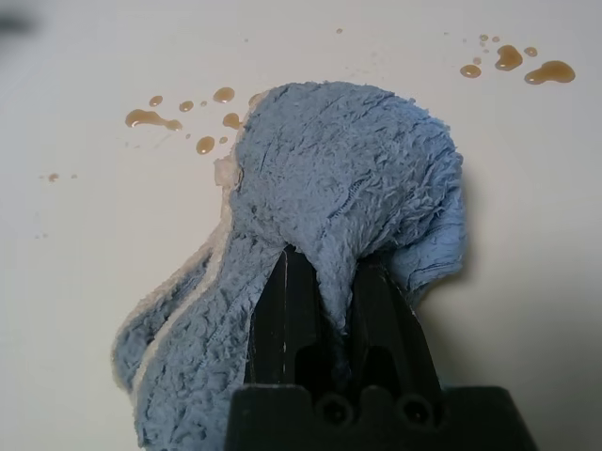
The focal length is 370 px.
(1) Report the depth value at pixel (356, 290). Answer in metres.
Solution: approximately 0.094 m
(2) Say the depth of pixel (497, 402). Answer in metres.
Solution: approximately 0.063 m
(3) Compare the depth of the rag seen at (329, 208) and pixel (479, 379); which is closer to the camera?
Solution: the rag seen at (329, 208)
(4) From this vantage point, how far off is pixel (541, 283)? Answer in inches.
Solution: approximately 5.2 in
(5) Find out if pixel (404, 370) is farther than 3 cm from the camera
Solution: yep
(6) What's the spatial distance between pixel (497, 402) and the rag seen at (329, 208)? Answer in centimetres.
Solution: approximately 5.9 cm
